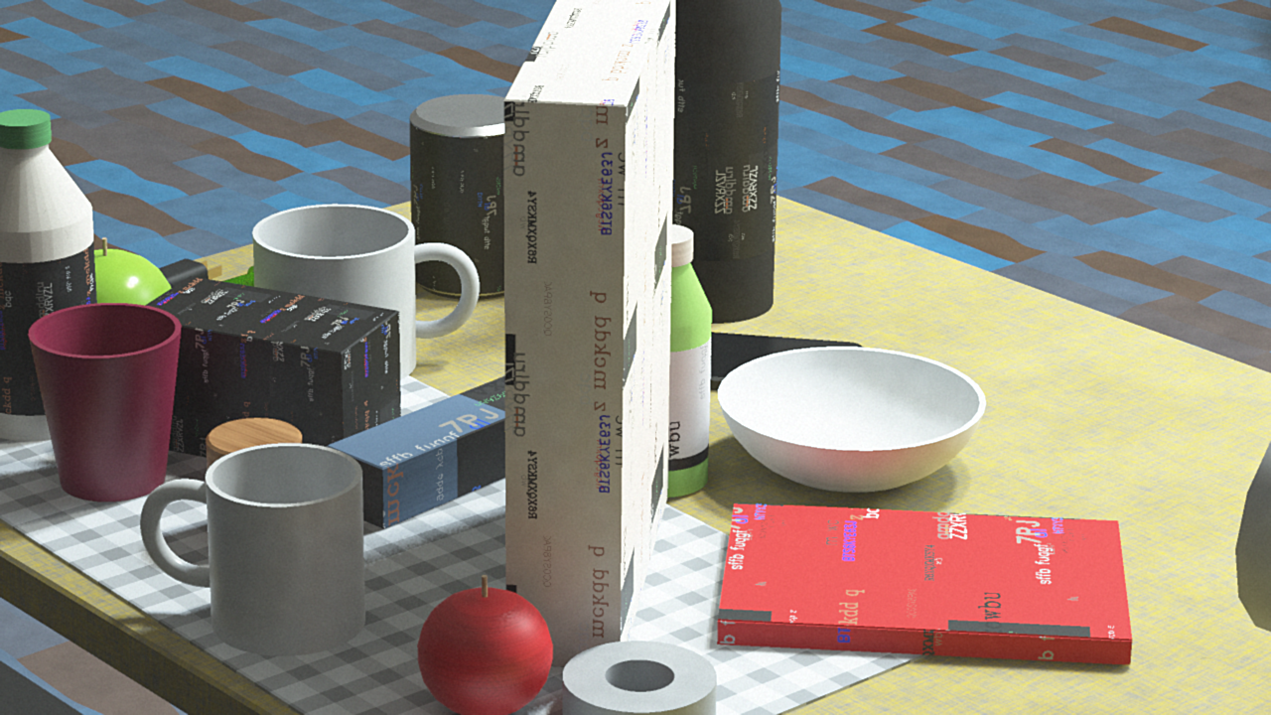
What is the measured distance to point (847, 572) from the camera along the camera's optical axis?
1.617 m

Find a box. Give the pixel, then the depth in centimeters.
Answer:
[279, 362], 172.9 centimeters

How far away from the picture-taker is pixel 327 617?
1556mm

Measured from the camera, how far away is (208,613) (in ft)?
5.241

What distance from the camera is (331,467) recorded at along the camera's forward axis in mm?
1590

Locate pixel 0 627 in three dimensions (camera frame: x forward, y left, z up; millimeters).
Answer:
(2957, 571, -243)

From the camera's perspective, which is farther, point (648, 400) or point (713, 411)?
point (713, 411)

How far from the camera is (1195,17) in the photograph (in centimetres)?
483.3

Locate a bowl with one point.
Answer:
(851, 415)

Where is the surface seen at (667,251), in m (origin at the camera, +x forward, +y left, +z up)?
(1.658, -0.016, 0.053)

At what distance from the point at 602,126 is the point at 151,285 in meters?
0.486

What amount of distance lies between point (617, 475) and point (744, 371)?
0.969ft

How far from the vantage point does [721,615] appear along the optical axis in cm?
157.2

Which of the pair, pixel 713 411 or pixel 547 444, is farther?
pixel 713 411

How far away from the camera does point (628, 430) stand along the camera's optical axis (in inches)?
59.88

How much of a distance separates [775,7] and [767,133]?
0.075 meters

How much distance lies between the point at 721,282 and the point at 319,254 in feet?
0.786

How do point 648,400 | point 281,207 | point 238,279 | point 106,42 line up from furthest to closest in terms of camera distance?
1. point 106,42
2. point 281,207
3. point 238,279
4. point 648,400

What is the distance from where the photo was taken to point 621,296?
1474 mm
